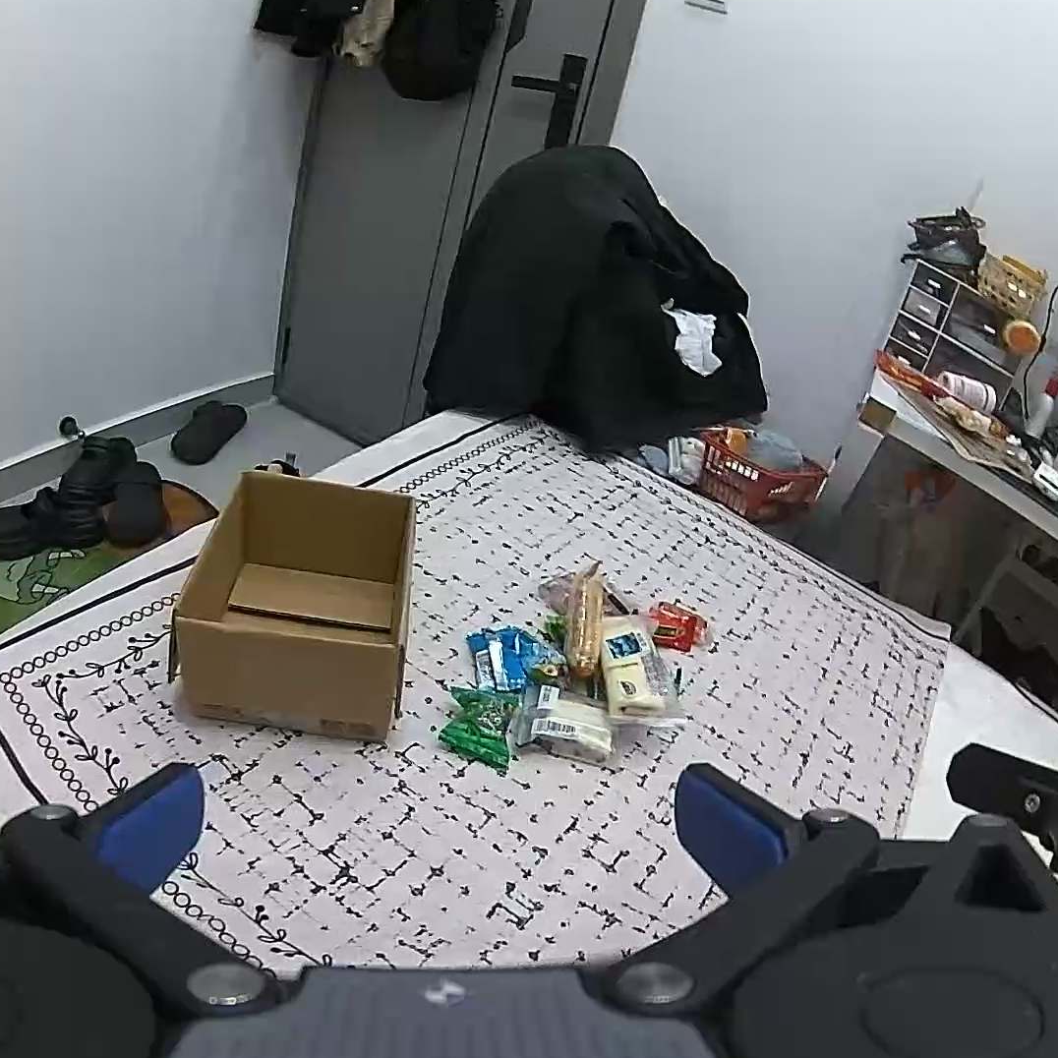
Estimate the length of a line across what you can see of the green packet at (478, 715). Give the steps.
Actual size ~ 5.1 cm
Opposite edges: (472, 759), (483, 690)
Apparent size = sqrt((483 - 472)**2 + (759 - 690)**2) = 70 px
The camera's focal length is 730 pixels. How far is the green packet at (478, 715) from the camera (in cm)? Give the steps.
Distance = focal length * actual size / apparent size = 730 * 5.1 / 70 = 53.2 cm
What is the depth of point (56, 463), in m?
1.440
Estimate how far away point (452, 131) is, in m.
1.336
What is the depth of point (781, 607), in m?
0.737
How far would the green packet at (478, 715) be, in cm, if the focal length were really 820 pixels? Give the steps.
Distance = focal length * actual size / apparent size = 820 * 5.1 / 70 = 59.7 cm
